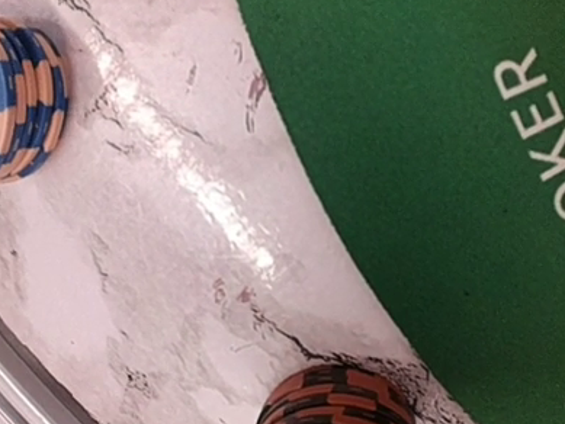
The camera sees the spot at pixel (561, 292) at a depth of 10 centimetres.
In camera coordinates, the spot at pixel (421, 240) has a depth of 10 centimetres.
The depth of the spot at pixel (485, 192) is 10 centimetres.
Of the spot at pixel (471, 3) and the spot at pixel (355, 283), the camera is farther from the spot at pixel (355, 283).
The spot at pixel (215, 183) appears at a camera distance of 11 centimetres.
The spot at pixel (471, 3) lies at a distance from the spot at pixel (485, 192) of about 4 centimetres.
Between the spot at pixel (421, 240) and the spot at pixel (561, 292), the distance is 3 centimetres.
